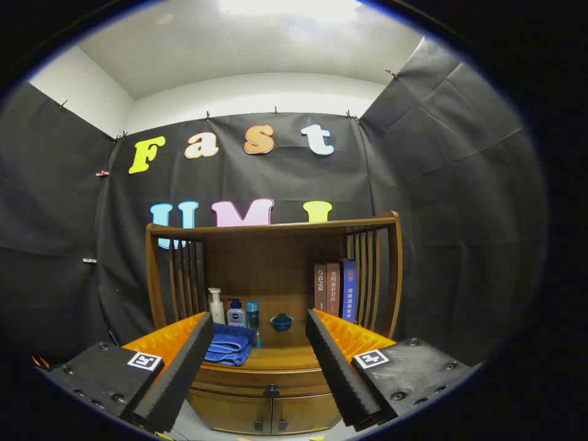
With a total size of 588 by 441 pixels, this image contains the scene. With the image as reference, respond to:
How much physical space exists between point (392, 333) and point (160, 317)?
1.721 ft

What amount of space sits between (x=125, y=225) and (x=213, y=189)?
64.2cm

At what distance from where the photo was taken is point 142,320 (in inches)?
32.96

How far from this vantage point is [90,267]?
2.430 feet

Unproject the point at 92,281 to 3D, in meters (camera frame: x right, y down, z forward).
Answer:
(-1.264, 0.446, 0.730)

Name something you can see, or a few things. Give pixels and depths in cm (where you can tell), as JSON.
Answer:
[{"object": "dark knob", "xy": [271, 390]}, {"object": "small blue bowl", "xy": [282, 321], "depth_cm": 57.1}, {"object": "small blue-capped bottle", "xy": [236, 313], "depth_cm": 55.6}, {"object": "countertop", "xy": [286, 358], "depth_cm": 38.8}, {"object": "folded blue towel", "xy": [229, 345], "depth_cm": 37.8}]

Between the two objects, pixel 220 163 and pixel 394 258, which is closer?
pixel 394 258

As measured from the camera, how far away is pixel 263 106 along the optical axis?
136.3 cm

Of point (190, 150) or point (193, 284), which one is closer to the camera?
point (193, 284)

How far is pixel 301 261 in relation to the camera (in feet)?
2.326

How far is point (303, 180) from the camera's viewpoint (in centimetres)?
115.5

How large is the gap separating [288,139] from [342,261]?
1.010 m

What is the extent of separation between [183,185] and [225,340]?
1035mm

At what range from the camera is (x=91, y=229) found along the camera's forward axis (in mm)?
819

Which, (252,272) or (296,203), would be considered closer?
(252,272)

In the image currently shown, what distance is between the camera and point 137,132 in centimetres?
114.9

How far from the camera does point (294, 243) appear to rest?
72.2cm

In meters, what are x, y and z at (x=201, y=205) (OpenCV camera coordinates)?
(-0.522, -0.103, 1.050)
